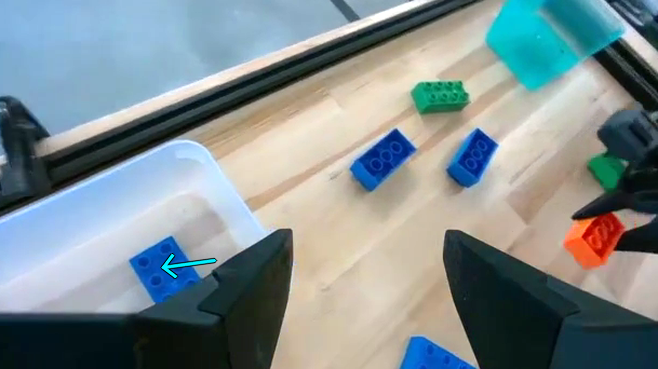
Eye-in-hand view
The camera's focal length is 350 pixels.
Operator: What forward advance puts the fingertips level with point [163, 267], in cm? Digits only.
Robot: 11.8
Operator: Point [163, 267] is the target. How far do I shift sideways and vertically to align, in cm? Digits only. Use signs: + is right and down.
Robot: -13.9, 8.5
